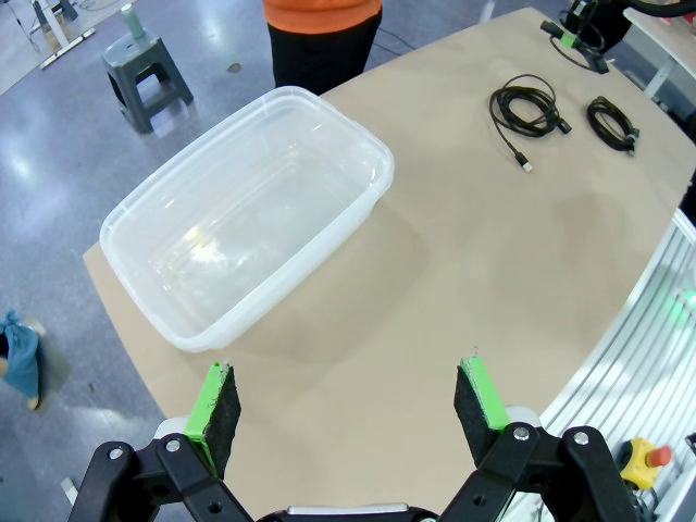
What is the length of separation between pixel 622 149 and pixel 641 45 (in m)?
2.900

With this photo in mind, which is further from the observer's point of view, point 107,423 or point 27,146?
point 27,146

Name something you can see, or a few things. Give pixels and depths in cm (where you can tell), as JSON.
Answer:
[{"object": "empty clear plastic container", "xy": [251, 218]}, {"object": "small plug", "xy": [530, 109], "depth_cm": 65.5}]

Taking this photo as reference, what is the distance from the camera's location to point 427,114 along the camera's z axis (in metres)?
0.634

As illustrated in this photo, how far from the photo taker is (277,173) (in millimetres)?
567

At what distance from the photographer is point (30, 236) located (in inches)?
60.17

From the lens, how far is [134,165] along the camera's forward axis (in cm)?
167.3

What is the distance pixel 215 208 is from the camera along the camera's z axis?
53.4cm

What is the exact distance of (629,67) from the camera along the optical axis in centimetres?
214.4

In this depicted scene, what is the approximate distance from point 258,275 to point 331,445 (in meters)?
0.233

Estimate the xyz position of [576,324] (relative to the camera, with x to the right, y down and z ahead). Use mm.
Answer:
(332, 81, 500)

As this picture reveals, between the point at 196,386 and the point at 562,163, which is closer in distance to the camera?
the point at 196,386

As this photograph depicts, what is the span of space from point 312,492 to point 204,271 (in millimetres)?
313

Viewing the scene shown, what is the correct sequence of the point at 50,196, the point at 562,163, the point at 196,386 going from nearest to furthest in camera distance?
the point at 196,386 < the point at 562,163 < the point at 50,196

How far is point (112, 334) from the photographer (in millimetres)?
1358

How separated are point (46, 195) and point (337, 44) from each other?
1.770m

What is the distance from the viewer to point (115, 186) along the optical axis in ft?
5.352

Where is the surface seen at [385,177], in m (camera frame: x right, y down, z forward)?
(0.045, -0.105, 0.448)
